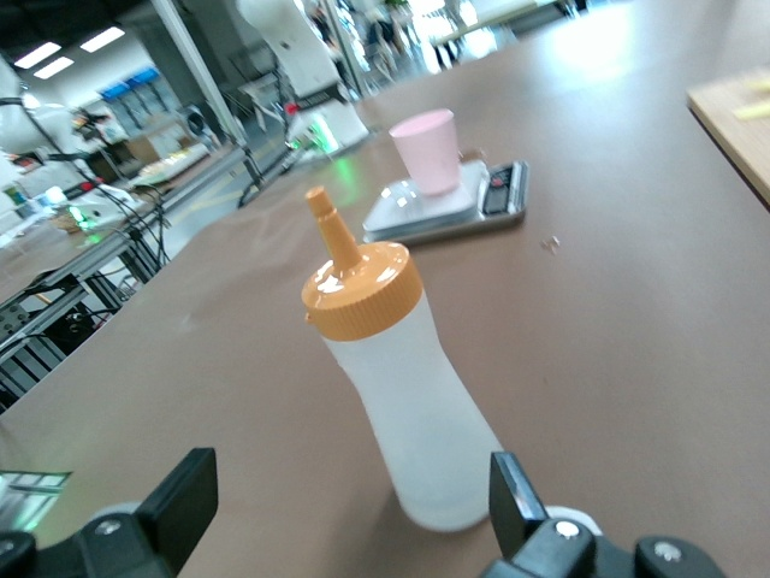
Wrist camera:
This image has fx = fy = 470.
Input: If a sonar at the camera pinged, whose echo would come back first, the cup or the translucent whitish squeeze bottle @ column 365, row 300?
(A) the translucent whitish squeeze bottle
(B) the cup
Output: A
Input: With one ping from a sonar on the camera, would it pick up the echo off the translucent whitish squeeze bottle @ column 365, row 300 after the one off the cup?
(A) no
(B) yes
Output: A
